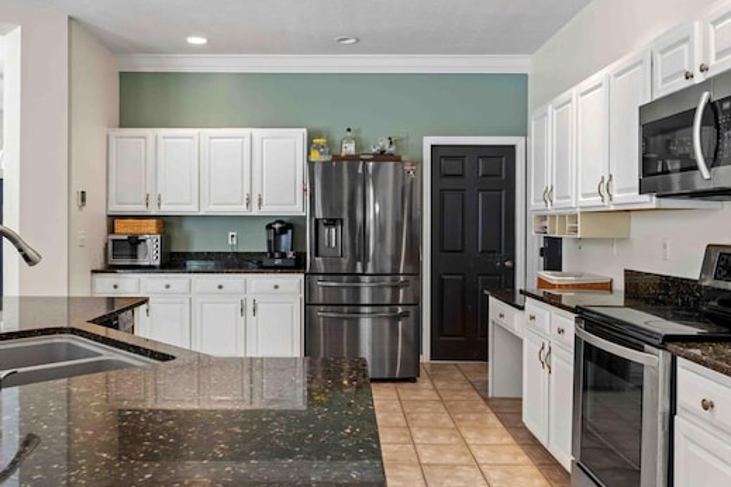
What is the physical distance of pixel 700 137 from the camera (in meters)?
2.12

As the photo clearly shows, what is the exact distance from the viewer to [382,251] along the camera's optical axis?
4.70 m

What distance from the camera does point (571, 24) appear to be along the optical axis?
4.34 metres

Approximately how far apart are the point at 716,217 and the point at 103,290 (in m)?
4.21

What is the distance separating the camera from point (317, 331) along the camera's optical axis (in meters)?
4.70

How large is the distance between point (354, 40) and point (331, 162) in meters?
1.02

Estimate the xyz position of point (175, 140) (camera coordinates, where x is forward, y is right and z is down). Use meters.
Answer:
(4.90, -1.64, -0.89)

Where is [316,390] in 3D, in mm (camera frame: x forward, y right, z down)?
(1237, -107, 317)

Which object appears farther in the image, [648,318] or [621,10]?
[621,10]

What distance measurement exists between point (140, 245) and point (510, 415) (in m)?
3.25

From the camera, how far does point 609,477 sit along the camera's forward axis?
2284mm

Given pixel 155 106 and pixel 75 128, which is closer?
pixel 75 128

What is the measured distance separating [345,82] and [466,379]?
284 centimetres

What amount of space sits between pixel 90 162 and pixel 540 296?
140 inches

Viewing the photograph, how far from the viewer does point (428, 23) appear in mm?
4348

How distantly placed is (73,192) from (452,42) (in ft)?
10.7

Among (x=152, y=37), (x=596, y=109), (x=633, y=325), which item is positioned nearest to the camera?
(x=633, y=325)

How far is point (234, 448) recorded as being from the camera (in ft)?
2.87

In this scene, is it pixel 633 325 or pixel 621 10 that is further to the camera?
pixel 621 10

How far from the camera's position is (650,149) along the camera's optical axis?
8.39ft

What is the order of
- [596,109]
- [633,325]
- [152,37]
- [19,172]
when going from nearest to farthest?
[633,325]
[596,109]
[19,172]
[152,37]

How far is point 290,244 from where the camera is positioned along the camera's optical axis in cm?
512

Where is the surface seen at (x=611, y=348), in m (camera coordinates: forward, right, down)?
(2.25, 0.94, 0.40)
